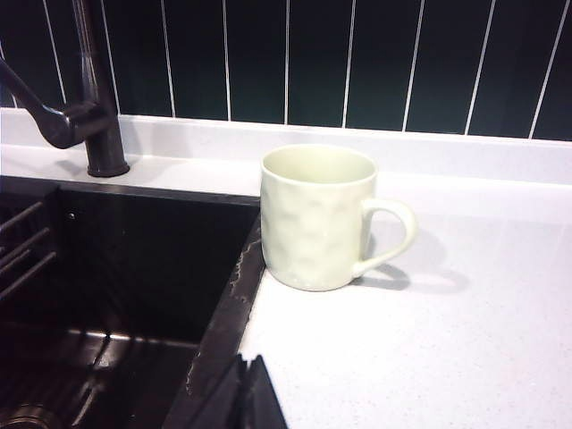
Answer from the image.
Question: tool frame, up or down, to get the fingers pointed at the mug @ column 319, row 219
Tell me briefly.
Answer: Move down.

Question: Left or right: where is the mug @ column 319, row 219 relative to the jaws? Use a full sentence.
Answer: The side of the gripper that the mug @ column 319, row 219 is on is the right.

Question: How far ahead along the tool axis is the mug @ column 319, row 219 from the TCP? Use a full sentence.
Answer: The gripper's remaining advance to be level with the mug @ column 319, row 219 is 6.8 in.

